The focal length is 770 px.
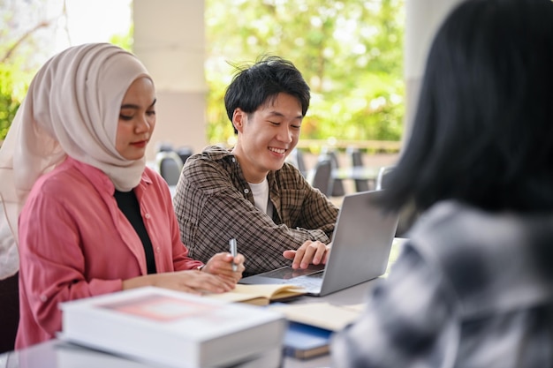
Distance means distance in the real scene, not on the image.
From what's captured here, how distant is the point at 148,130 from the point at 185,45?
593cm

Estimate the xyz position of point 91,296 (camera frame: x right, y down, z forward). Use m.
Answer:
(-0.36, 0.22, 1.48)

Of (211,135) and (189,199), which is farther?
(211,135)

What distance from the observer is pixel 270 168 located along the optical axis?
91.7 inches

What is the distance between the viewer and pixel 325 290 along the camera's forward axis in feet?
5.49

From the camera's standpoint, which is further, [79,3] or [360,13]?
[360,13]

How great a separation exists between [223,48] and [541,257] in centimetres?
1420

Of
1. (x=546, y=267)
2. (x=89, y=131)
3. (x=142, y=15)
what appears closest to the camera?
(x=546, y=267)

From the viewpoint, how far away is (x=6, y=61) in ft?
21.5

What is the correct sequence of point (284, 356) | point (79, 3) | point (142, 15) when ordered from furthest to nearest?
point (142, 15) > point (79, 3) > point (284, 356)

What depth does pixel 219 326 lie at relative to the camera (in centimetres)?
101

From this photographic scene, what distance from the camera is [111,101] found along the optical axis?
162cm

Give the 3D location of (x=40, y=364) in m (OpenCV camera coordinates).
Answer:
(-0.38, 0.29, 1.24)

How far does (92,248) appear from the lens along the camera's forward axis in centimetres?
159

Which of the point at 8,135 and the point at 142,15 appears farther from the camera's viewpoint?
the point at 142,15

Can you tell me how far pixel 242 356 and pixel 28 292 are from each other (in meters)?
0.67

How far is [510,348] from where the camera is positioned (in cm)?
91

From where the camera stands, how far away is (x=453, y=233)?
0.92 meters

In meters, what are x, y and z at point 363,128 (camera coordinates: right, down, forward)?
(1.52, -0.97, 13.41)

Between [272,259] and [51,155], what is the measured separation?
71 centimetres

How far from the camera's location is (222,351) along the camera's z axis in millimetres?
991

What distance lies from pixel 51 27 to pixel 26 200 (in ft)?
14.5

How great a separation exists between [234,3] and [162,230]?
13368 mm
